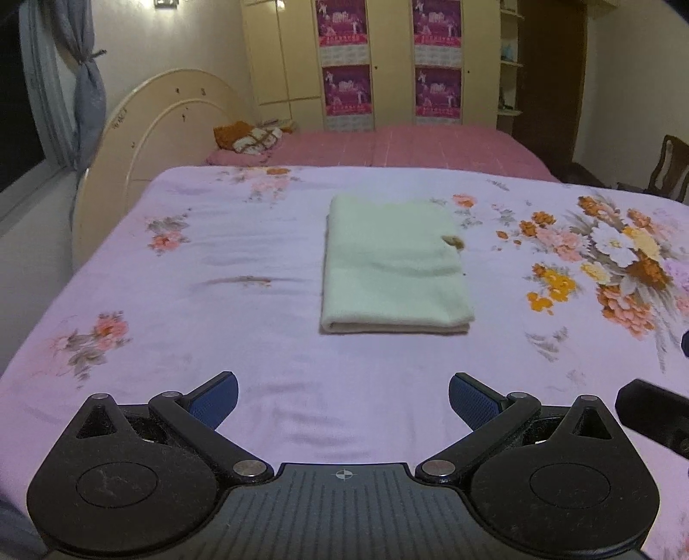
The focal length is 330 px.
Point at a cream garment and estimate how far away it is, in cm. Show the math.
Position in the image: (394, 265)
Edges: (324, 263), (461, 264)
Apparent size = √((461 - 324)² + (264 - 263)²) = 137 px
Real size ≈ 19.2 cm
Depth = focal length · real size / apparent size = 330 · 19.2 / 137 = 46.2 cm
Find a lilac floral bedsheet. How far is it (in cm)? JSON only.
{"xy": [215, 302], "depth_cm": 43.8}
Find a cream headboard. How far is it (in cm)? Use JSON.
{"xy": [164, 129], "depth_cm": 122.0}
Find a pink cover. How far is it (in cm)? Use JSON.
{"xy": [388, 147], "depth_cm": 166.9}
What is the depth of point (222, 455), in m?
0.07
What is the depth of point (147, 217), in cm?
58.9
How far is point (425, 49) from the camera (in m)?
1.97
